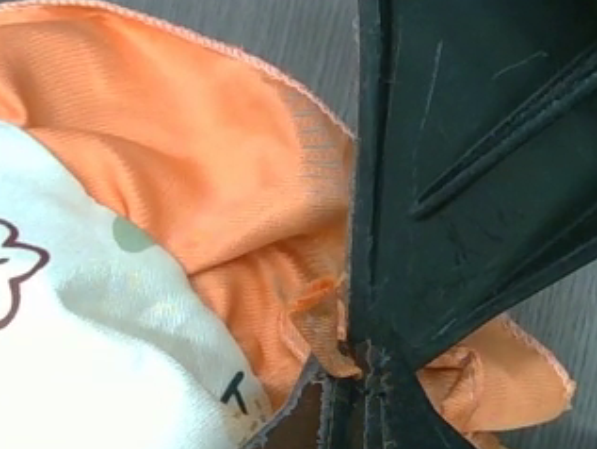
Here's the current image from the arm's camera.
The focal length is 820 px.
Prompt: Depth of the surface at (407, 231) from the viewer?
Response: Approximately 147 millimetres

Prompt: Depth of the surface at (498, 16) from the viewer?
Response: Approximately 129 millimetres

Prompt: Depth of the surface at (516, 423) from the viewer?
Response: Approximately 167 millimetres

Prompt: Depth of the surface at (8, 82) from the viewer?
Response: Approximately 184 millimetres

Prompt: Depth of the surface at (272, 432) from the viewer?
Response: Approximately 100 millimetres

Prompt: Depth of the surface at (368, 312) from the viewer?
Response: Approximately 153 millimetres

